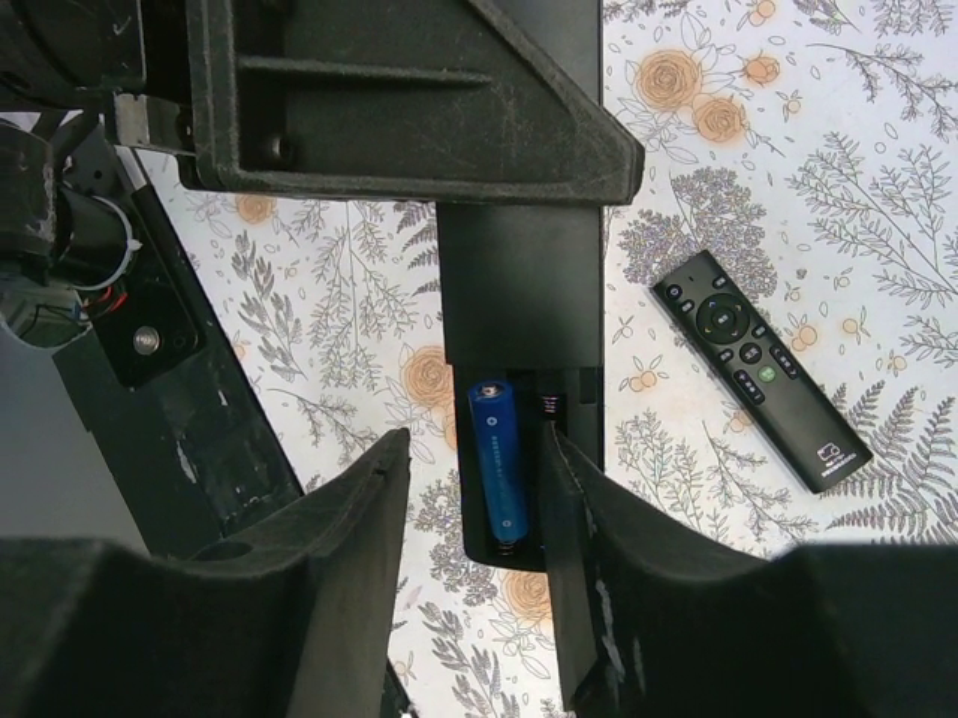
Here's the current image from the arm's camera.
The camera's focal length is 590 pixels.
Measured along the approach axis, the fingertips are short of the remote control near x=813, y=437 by 4.0 in.
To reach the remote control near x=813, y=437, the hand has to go right.
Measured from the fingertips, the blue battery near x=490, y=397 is 0.7 in away.
